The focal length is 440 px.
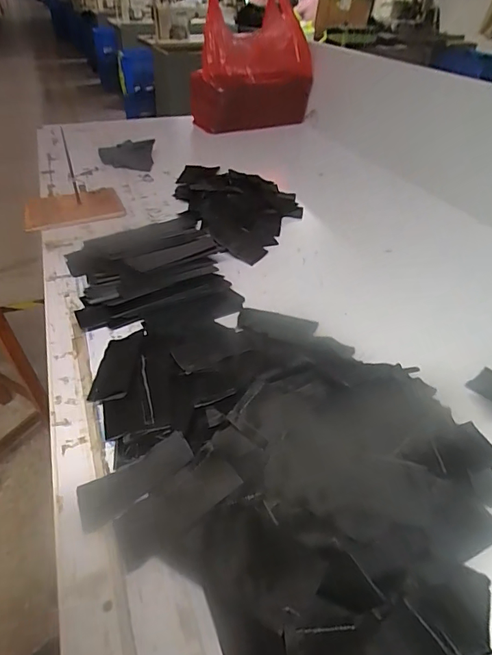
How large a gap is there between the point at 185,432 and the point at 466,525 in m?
0.273

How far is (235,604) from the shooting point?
35.6 centimetres

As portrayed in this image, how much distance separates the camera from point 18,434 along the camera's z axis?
4.197 ft

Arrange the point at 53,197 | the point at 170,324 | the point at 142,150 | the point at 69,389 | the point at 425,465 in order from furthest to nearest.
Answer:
the point at 142,150, the point at 53,197, the point at 170,324, the point at 69,389, the point at 425,465

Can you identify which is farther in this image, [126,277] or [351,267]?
[351,267]

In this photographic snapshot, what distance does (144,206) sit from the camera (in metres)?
0.982

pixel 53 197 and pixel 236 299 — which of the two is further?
pixel 53 197

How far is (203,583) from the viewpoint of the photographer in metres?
0.367

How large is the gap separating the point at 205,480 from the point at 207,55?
4.175ft

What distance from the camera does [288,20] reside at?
4.151 feet

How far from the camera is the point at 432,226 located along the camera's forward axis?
875 mm

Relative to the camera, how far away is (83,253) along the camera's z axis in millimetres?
783

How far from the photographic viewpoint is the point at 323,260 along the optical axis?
80.1cm

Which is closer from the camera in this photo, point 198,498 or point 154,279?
point 198,498

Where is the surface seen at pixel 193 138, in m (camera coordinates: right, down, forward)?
(-0.173, -0.626, 1.416)

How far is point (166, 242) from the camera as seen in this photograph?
77.2cm

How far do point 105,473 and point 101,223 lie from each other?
58.2 centimetres

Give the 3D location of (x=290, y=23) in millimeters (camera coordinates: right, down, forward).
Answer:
(132, -897, 1255)

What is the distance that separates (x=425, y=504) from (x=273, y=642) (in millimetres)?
172

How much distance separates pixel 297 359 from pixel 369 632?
0.269 m

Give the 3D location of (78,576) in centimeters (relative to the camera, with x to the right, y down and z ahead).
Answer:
(-14.0, 20.7, 37.5)

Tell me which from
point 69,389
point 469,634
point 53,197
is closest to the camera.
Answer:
point 469,634

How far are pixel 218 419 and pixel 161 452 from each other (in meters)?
0.070
